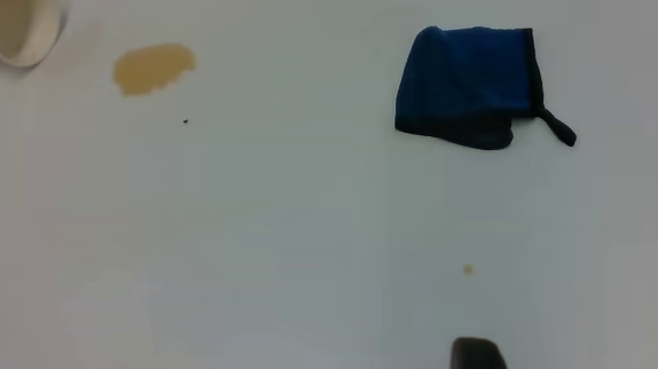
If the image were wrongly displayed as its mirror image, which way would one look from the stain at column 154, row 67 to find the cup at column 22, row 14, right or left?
right
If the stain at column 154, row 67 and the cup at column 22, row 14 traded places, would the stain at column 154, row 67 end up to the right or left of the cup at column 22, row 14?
left
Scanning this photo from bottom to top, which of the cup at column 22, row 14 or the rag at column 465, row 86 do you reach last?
the cup
